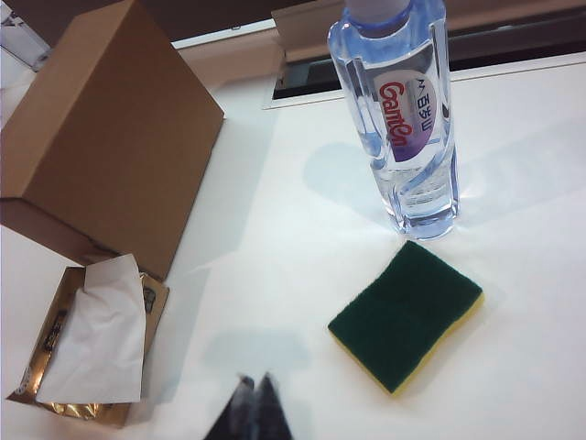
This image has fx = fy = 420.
What's the camera's distance to point (111, 372)?
=> 35.7 cm
Now find how far point (373, 399) is from point (560, 38).
=> 39.9 cm
How far from the camera would you say point (112, 158) is?
=> 38.4 cm
Can you tell me whether point (506, 204) or point (560, 38) is closer to the camera?
=> point (506, 204)
How far into the scene is point (126, 123), counting from the camera?
=> 39.9 cm
Let me know the depth of point (110, 203).
=> 38.3 cm
How far are point (111, 372) and point (126, 123) from each other?
=> 22.6 cm
